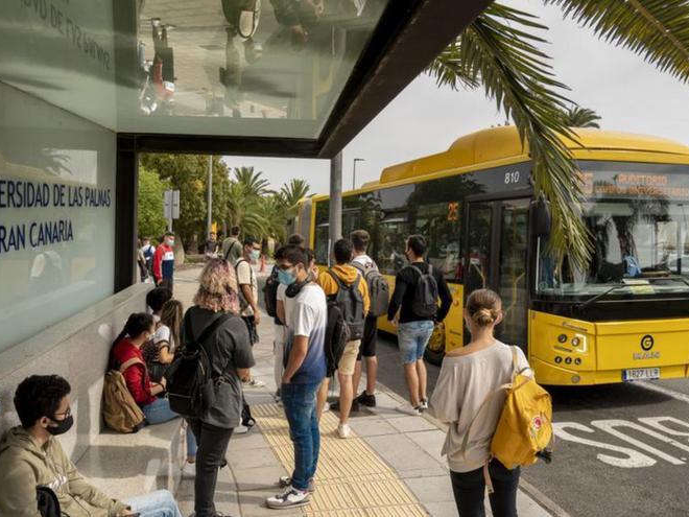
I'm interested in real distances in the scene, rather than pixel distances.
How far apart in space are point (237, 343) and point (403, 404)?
12.6ft

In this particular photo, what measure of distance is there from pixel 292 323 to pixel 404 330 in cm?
254

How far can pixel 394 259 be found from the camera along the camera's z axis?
11.9 m

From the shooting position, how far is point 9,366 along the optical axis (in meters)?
2.86

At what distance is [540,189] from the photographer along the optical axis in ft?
18.4

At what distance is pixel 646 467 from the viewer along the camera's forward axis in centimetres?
581

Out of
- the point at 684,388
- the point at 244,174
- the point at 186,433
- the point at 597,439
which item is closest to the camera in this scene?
the point at 186,433

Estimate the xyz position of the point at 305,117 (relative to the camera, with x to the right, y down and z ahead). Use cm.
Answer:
(-35, -125, 537)

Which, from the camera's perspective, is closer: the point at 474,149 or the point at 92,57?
the point at 92,57

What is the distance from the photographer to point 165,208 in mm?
17958

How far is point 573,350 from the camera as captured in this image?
7.15 m

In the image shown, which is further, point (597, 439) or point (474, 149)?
point (474, 149)

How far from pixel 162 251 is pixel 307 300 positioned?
1107 centimetres

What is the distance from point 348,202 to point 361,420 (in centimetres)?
864

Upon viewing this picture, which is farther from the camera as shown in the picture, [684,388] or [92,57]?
[684,388]

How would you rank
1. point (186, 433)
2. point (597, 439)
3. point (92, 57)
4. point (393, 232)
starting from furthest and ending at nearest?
point (393, 232) → point (597, 439) → point (186, 433) → point (92, 57)

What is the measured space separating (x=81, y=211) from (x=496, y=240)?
551cm

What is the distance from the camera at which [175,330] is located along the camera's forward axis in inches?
207

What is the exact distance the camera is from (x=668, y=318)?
24.6 feet

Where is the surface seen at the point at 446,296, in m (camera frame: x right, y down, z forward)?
(1.16, 0.43, 7.08)

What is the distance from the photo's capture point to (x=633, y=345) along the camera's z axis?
7.31 meters

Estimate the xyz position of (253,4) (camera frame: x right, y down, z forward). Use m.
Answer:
(-0.45, -1.26, 2.98)

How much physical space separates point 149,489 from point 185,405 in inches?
22.2
